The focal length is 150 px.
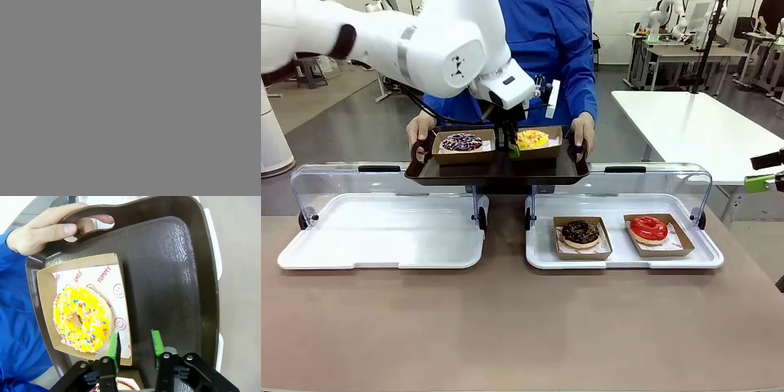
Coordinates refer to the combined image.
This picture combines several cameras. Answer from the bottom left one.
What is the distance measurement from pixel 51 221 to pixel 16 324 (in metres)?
0.316

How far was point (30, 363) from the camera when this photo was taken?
1.159ft

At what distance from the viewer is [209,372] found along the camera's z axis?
8.0 cm

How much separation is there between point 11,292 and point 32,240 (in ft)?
0.897

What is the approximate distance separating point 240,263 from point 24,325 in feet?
1.959

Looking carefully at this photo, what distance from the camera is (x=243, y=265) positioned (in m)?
0.281

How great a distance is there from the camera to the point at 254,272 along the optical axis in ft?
0.895

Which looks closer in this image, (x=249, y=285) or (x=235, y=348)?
(x=249, y=285)

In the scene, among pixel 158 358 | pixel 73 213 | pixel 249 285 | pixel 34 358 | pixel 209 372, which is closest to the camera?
pixel 209 372

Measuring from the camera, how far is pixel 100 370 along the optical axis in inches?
3.60

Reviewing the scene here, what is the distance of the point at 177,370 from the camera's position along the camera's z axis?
0.095m

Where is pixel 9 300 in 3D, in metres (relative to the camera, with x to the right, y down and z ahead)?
(-0.344, 0.012, 0.319)

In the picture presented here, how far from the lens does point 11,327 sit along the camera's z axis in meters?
0.301

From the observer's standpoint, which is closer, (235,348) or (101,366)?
(101,366)

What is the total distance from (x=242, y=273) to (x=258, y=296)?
0.079 m

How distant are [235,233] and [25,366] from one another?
69.1 centimetres

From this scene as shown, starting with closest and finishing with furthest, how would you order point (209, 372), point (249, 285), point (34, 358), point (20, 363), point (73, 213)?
1. point (209, 372)
2. point (73, 213)
3. point (249, 285)
4. point (20, 363)
5. point (34, 358)

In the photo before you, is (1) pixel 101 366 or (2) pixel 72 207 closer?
(1) pixel 101 366

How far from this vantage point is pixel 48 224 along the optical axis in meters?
0.165

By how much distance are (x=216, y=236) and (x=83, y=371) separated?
1.215 feet

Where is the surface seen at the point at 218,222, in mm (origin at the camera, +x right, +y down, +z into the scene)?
(215, -180, 284)

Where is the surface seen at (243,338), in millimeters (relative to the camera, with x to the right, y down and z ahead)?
(311, 117, 310)

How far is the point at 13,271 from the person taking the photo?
360 millimetres
